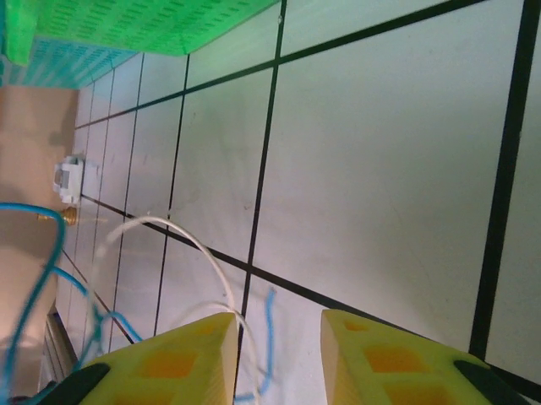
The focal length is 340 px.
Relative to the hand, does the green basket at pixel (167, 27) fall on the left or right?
Left.

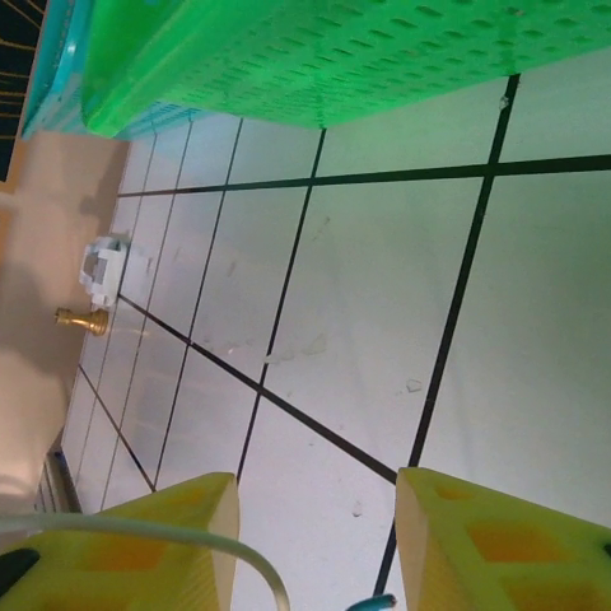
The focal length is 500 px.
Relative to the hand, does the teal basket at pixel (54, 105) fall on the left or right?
Left.

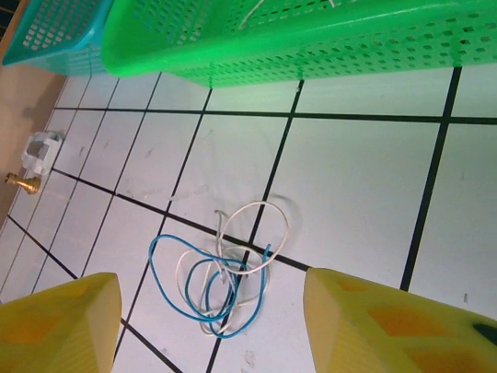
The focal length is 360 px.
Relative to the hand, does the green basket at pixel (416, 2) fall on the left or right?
Right.

